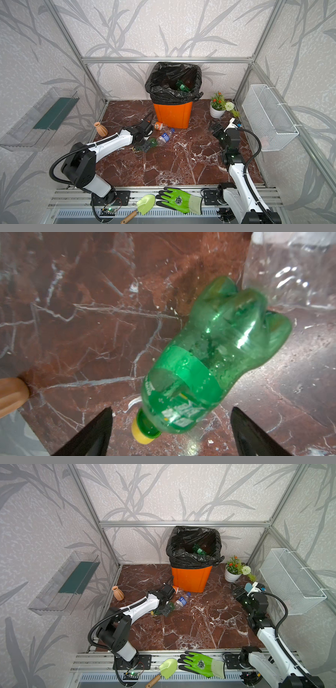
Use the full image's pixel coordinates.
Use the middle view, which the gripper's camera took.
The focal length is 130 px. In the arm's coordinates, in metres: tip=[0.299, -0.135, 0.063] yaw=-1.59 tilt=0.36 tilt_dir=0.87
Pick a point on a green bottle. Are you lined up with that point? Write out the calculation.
Green bottle: pixel (207, 356)
Spot straight below the gripper: (170, 416)
Gap right in the image ~ 0.023 m
Gap up in the image ~ 0.044 m
Image right, in the arm's axes = (cos(yaw), sin(yaw)) = (cos(-1.59), sin(-1.59)) = (-0.019, -1.000)
Image up, in the arm's axes = (-sin(yaw), cos(yaw)) = (1.000, -0.019)
Move = gap right * image right + gap up * image up = 0.023 * (-0.019, -1.000) + 0.044 * (1.000, -0.019) = (0.044, -0.024) m
New position = tip + move = (0.299, -0.135) + (0.044, -0.024) = (0.343, -0.159) m
Distance to move = sqrt(0.044**2 + (-0.024)**2) = 0.050 m
Lined up (within 0.02 m)? 0.050 >= 0.02, so no
